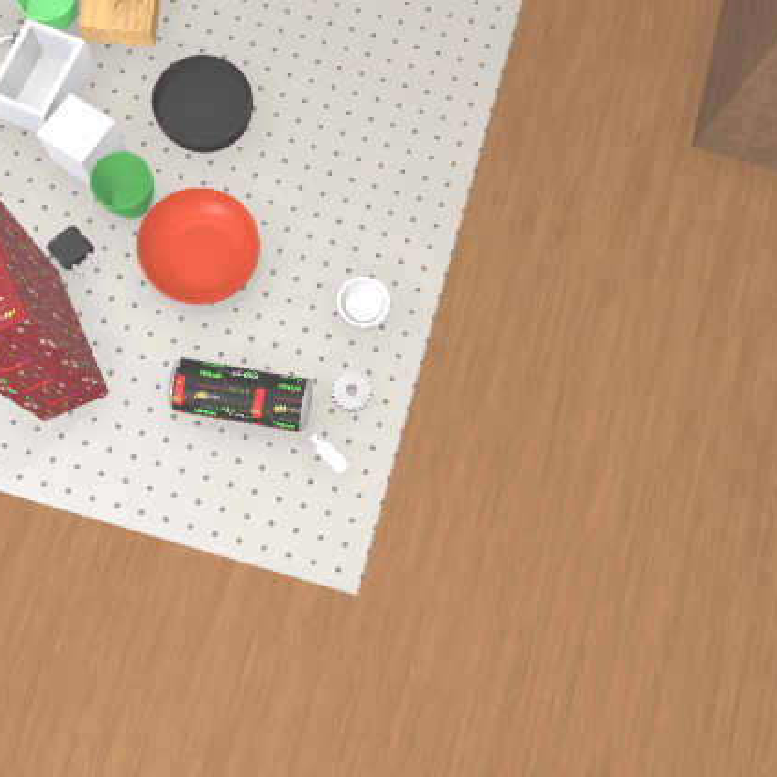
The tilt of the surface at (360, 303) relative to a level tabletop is 1°.
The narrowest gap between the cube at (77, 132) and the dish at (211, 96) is 4.0 centimeters.
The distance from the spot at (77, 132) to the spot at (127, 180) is 6.7 centimeters.
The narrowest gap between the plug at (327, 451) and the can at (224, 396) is 1.1 centimeters.
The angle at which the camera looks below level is 75°.
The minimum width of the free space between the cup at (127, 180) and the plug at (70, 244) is 3.6 centimeters.
